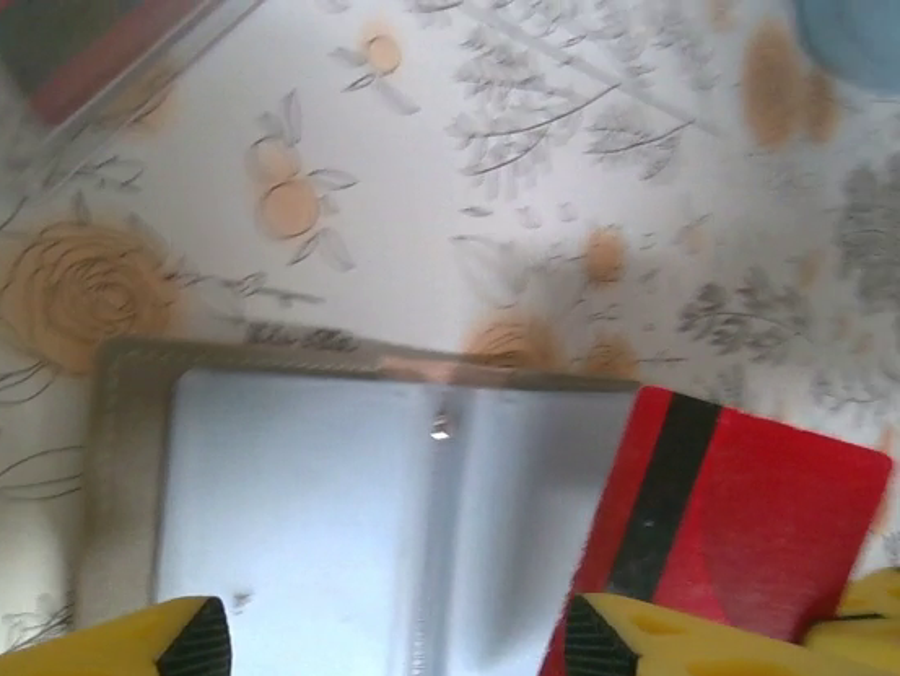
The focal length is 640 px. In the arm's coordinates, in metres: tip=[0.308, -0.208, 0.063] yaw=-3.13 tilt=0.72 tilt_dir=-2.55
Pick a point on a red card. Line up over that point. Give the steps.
Red card: at (734, 517)
Where the gripper would land: (278, 555)
Offset right in the picture: about 0.084 m
Offset up in the picture: about 0.002 m
Picture right, in the arm's axes = (cos(yaw), sin(yaw)) = (cos(-3.13), sin(-3.13)) = (-1.000, -0.012)
Picture up, in the arm's axes = (-sin(yaw), cos(yaw)) = (0.012, -1.000)
Move = offset right * picture right + offset up * picture up = 0.084 * (-1.000, -0.012) + 0.002 * (0.012, -1.000) = (-0.084, -0.003) m
Goal = tip + move = (0.308, -0.208) + (-0.084, -0.003) = (0.224, -0.211) m
Distance to move = sqrt((-0.084)^2 + (-0.003)^2) = 0.084 m
Lined up to begin with (within 0.02 m)? 0.084 >= 0.02, so no
